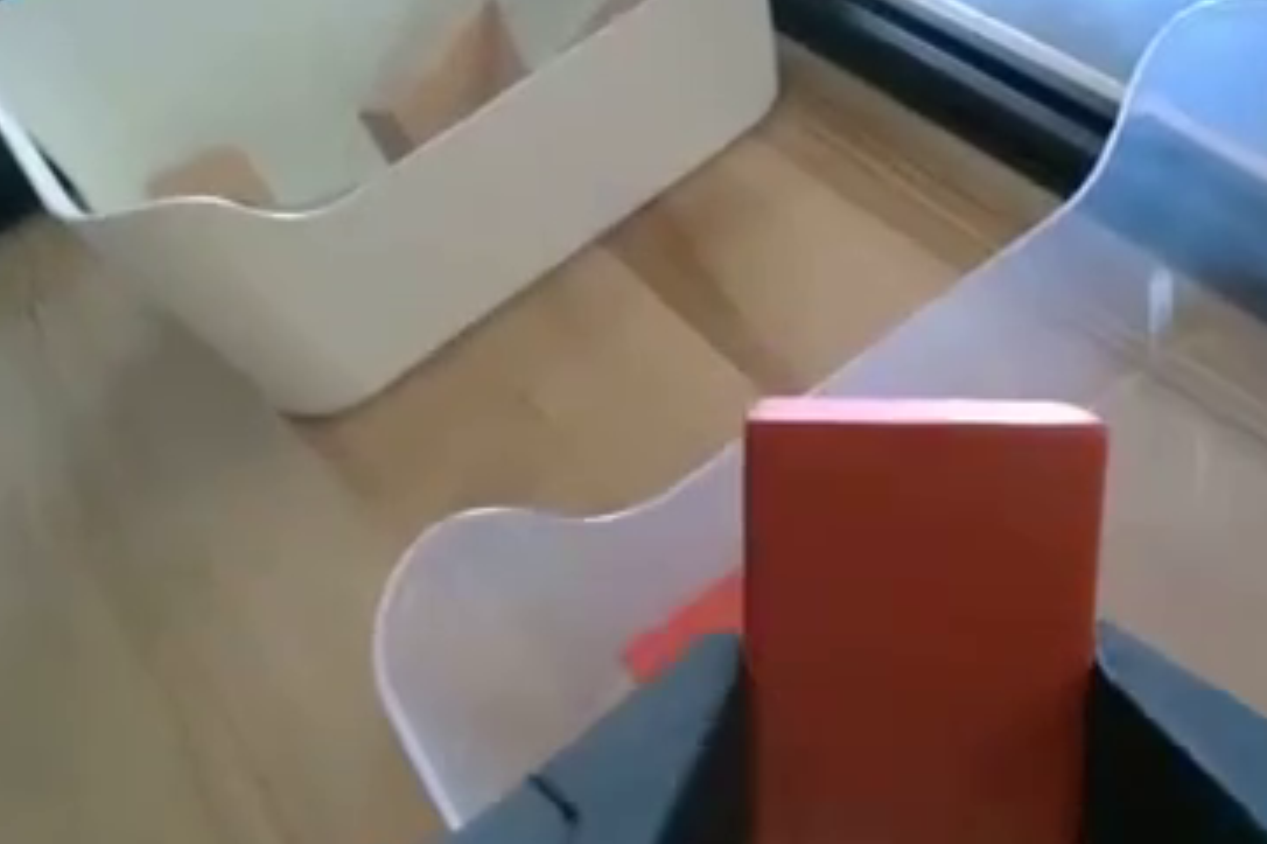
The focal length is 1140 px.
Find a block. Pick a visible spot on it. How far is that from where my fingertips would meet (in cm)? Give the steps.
Where the fingertips would meet: pixel (913, 679), depth: about 10.9 cm
Block: pixel (915, 499), depth: about 8.9 cm
Forward = object depth - fingertip depth = 8.9 - 10.9 = -2.0 cm
Right of the fingertips: about -0.2 cm
Down from the fingertips: about -1.7 cm
Total distance = sqrt(forward^2 + right^2 + down^2) = sqrt((-2.0)^2 + (-0.2)^2 + (-1.7)^2) = 2.6 cm
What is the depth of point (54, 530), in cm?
30.9
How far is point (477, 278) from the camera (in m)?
0.317
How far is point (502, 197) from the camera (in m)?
0.306
